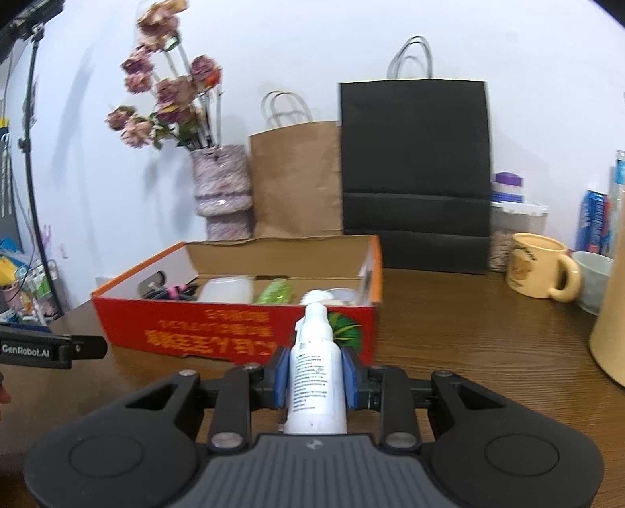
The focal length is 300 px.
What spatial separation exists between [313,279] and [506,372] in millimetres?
321

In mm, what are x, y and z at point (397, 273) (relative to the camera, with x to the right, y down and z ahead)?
(141, 32, 476)

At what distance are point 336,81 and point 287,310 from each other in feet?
1.736

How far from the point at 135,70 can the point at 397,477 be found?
68.8 cm

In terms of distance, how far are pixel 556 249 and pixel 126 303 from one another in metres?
0.609

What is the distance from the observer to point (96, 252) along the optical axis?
3.544 ft

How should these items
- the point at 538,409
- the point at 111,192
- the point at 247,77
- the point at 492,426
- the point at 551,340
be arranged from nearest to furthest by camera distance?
1. the point at 492,426
2. the point at 538,409
3. the point at 551,340
4. the point at 247,77
5. the point at 111,192

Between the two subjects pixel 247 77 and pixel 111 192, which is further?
pixel 111 192

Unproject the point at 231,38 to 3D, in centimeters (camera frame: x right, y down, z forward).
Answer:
(-20.6, -56.2, 59.5)

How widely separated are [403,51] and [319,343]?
0.612 meters

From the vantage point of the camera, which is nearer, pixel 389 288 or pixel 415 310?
pixel 415 310

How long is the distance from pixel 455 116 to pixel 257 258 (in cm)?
40.6

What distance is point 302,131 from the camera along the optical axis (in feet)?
1.851

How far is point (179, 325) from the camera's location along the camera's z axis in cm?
26.7

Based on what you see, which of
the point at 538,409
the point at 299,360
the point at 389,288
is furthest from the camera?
the point at 389,288

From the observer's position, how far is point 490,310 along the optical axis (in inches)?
13.18

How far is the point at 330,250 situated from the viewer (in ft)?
1.505

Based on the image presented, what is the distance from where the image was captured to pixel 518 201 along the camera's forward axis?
410 mm

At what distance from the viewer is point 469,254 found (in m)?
0.450

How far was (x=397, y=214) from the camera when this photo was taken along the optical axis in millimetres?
485

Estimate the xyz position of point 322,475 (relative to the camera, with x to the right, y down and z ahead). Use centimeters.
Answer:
(0.2, 4.0, 4.3)

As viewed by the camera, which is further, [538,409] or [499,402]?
[538,409]

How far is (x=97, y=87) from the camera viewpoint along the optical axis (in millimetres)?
817
